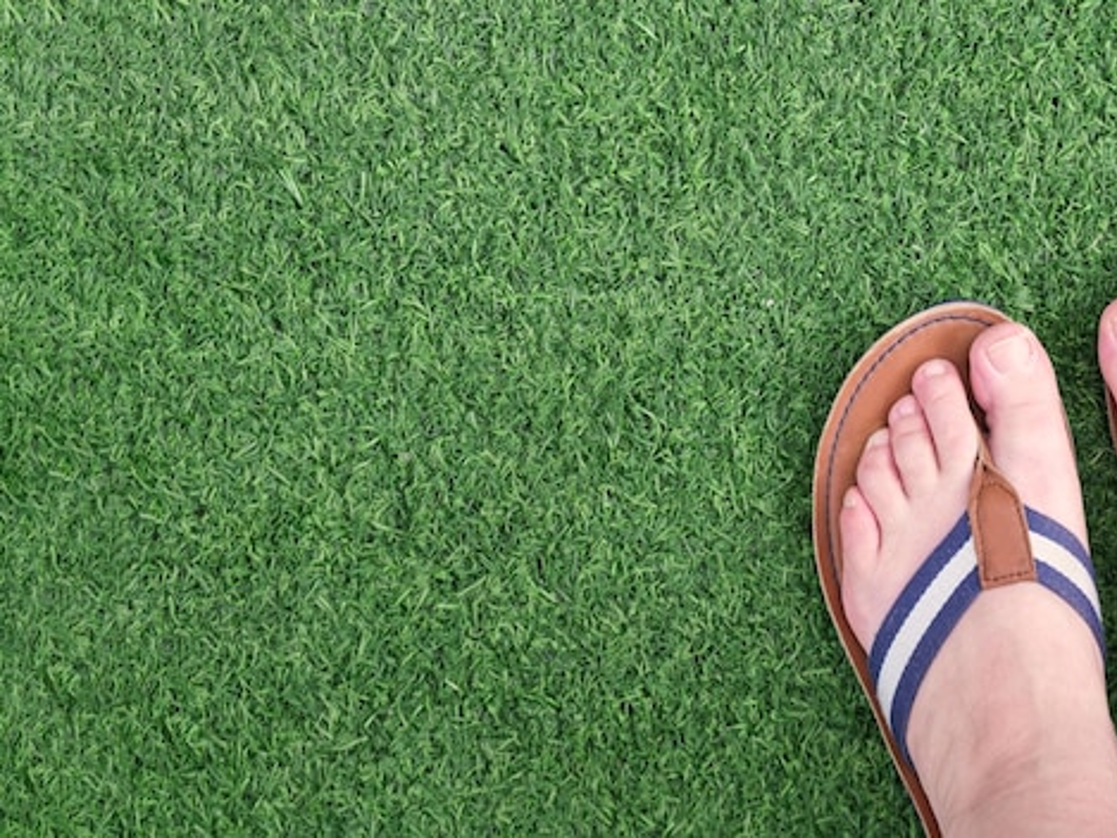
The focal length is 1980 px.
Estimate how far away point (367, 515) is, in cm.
73.1
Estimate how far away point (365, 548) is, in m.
0.732
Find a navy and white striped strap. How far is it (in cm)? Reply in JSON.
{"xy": [956, 598], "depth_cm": 71.4}
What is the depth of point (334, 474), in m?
0.732
